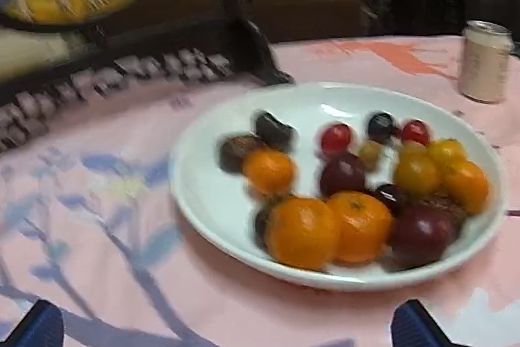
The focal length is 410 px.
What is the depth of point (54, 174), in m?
0.373
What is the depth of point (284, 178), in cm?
28.8
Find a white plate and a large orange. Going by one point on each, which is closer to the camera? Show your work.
White plate: at (212, 198), depth ≈ 30.4 cm
Large orange: at (363, 218), depth ≈ 22.6 cm
Compare the depths: 22.6 < 30.4
Answer: large orange
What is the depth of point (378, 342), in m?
0.201
